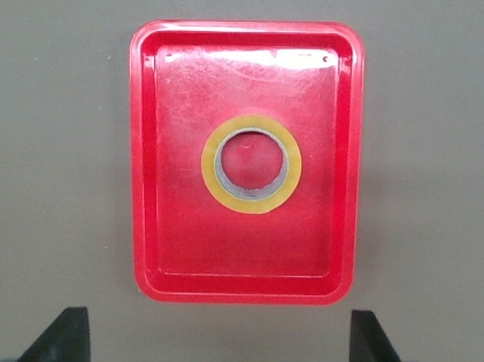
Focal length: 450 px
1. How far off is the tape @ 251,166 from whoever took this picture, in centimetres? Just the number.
55
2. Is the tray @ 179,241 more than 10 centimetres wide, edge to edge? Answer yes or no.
Yes
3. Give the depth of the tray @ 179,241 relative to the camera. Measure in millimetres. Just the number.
561
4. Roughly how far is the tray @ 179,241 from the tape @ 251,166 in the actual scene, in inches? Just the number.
5
